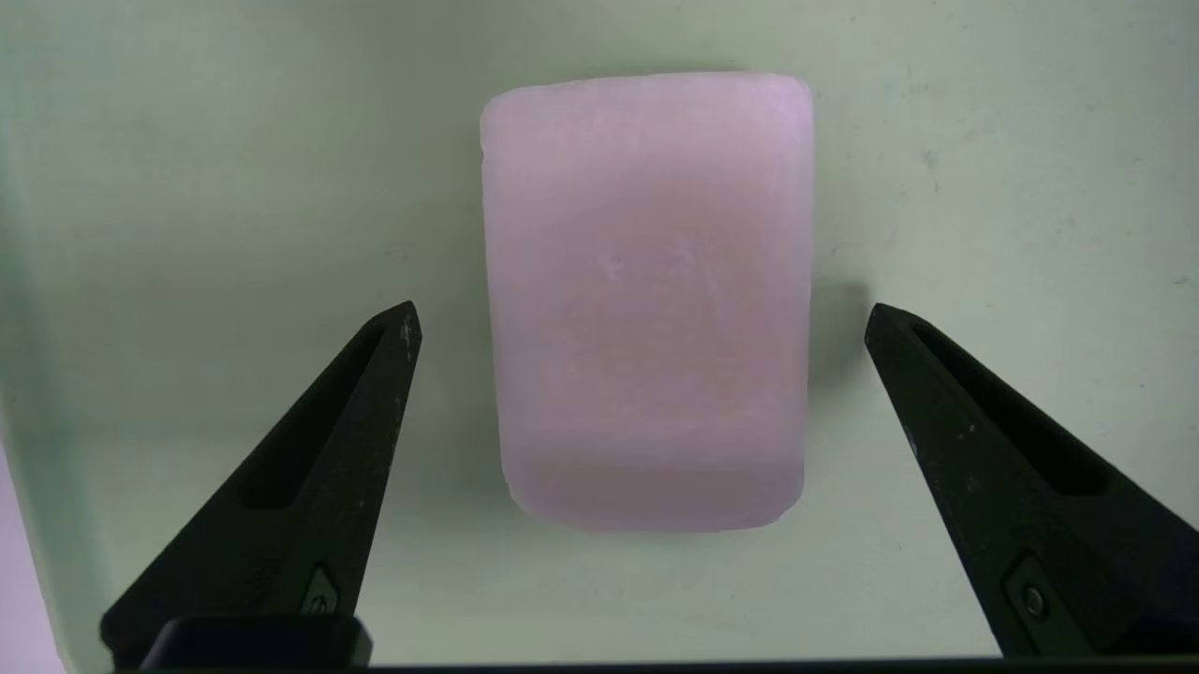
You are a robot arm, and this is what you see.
### Would you say the pale pink soap bar is wider than 4 cm? Answer yes or no.
yes

### Can u tell how long the pale pink soap bar is
(in cm)
roughly 8.5 cm

### Of the green tray and the pale pink soap bar, which has the smaller depth?
the pale pink soap bar

